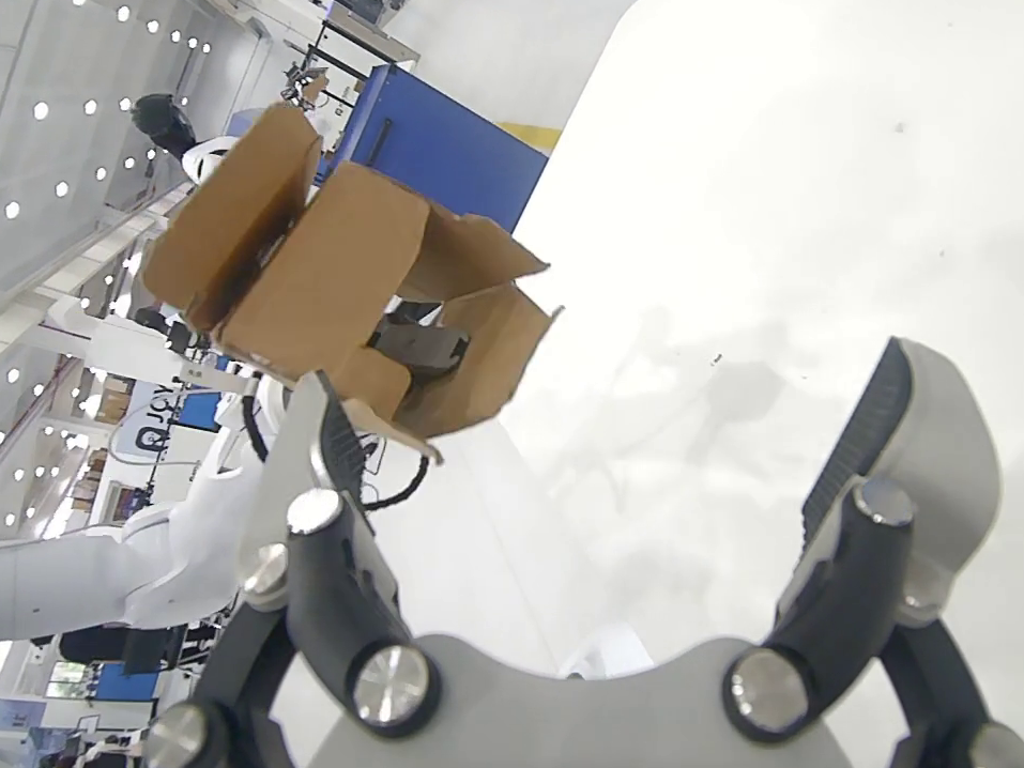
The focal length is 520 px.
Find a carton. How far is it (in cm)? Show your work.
Pixel: (291, 280)
Opposite edges: (195, 192), (521, 379)
Span in pixels = √((521 - 195)² + (379 - 192)²) = 376 px
True span ≈ 13.0 cm
Depth = focal length · true span / span in pixels = 520 · 13.0 / 376 = 18.0 cm
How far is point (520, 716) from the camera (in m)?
0.054
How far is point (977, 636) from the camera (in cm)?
23.5
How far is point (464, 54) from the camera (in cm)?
391.5
